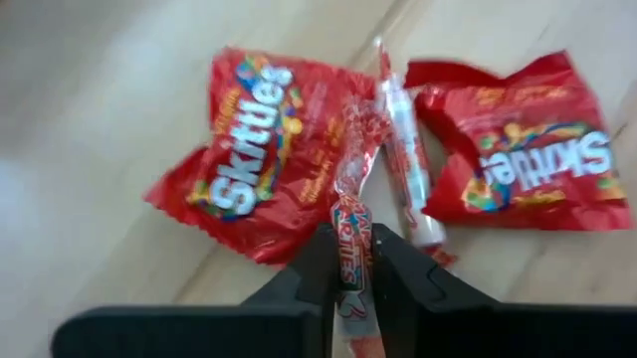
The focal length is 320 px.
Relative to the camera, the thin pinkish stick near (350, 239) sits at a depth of 100 mm.
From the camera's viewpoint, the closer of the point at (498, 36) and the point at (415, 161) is the point at (415, 161).
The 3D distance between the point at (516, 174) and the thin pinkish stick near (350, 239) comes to 59 mm.
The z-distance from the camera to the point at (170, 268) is 122 mm.
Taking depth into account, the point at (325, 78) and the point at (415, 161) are 45 mm apart.
